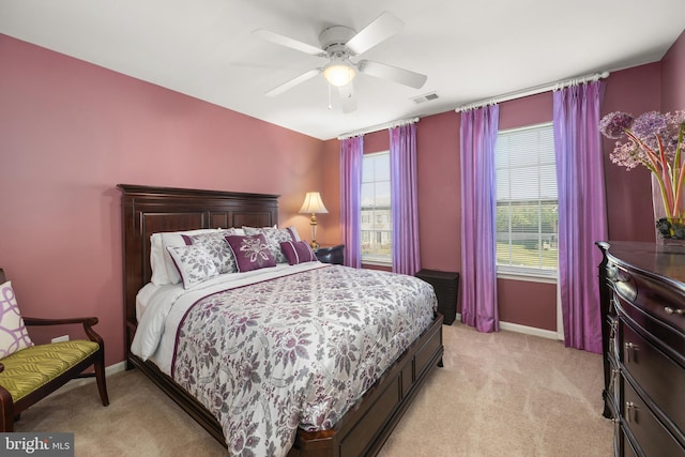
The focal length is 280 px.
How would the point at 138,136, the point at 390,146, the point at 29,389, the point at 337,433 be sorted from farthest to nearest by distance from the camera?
the point at 390,146
the point at 138,136
the point at 29,389
the point at 337,433

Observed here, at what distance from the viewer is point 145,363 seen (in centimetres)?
233

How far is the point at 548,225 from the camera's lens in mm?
3102

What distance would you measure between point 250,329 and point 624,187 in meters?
3.48

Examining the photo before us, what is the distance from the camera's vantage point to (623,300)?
48.4 inches

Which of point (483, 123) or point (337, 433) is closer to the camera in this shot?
point (337, 433)

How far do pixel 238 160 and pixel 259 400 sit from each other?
117 inches

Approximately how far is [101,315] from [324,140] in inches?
151

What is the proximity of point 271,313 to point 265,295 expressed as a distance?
0.36 metres

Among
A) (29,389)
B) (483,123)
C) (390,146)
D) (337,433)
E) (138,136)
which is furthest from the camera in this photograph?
(390,146)

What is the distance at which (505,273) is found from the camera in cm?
333

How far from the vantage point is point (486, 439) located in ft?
5.63

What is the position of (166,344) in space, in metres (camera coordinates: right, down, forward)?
(-1.22, 0.80, 1.95)

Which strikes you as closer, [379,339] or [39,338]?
[379,339]

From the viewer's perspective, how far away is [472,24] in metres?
1.99

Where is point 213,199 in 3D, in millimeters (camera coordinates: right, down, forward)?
(-1468, -329, 3188)

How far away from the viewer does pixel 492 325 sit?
3273 millimetres

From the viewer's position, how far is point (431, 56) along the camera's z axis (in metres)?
2.40

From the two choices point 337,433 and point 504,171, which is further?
point 504,171

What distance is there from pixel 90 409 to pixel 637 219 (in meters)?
4.80

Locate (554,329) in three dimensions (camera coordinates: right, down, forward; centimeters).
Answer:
(230, 109, 304)

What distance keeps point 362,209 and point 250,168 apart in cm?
182

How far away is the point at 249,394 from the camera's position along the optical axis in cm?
135
